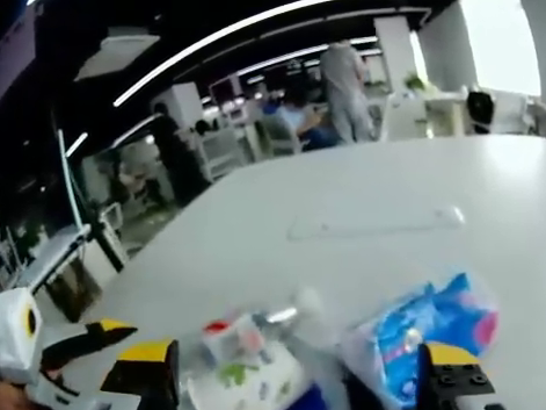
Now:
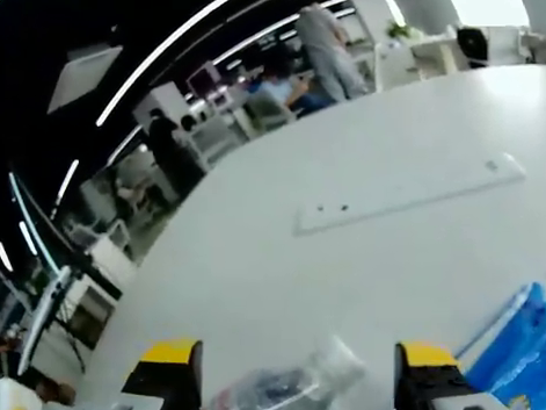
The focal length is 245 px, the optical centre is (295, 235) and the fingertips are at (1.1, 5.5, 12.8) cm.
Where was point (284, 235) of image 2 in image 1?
[277, 239]
